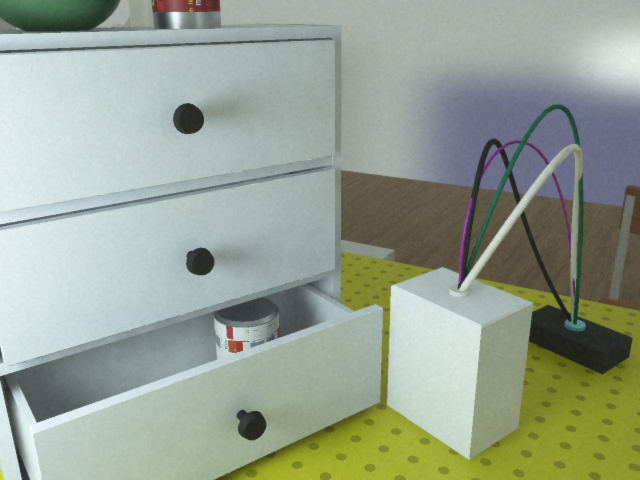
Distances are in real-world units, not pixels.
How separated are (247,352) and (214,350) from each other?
0.182 metres

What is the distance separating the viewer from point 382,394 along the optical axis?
0.759 metres

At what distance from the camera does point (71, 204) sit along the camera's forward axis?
548 millimetres

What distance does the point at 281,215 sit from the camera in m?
0.672

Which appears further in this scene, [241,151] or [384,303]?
[384,303]

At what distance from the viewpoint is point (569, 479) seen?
61.9 centimetres

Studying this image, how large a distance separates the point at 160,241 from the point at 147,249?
14 mm

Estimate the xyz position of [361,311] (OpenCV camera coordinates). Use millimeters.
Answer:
(45, 78, 670)

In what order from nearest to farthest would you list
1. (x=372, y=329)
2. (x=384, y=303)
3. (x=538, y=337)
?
(x=372, y=329)
(x=538, y=337)
(x=384, y=303)

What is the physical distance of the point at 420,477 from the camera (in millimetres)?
624

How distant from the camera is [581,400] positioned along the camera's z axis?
74.4cm

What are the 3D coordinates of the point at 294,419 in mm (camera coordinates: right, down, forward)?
(-27, 188, 646)

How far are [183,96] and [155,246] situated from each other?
144 mm

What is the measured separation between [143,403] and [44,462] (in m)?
0.087

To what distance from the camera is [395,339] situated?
0.696 meters

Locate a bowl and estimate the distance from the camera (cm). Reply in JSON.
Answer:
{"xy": [56, 14], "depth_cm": 52.1}

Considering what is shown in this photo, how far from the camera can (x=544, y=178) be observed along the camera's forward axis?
23.62 inches

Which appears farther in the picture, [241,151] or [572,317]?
[572,317]
